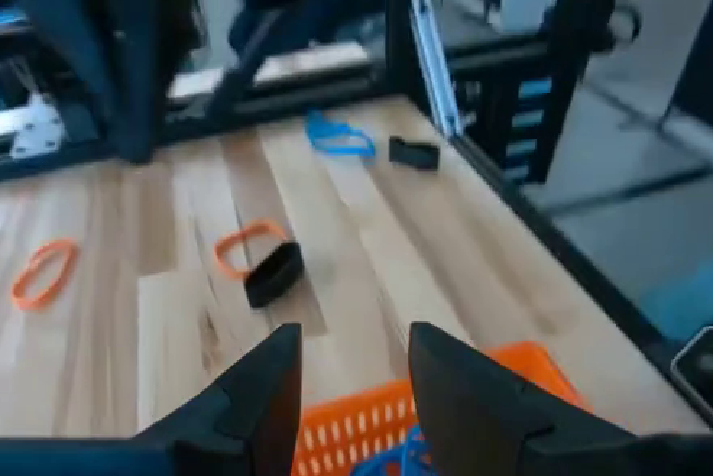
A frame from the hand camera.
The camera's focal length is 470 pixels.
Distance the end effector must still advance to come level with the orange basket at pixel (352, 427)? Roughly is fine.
Roughly 10 centimeters ahead of the tips.
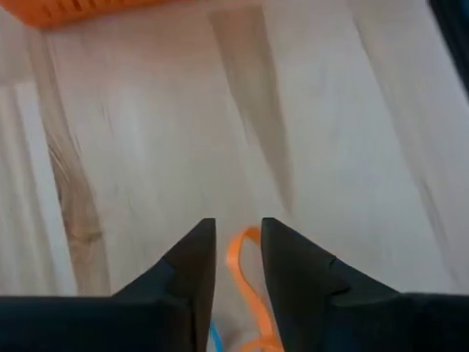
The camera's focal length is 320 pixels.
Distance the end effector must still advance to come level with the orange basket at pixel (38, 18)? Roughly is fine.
Roughly 7 centimeters ahead of the tips.
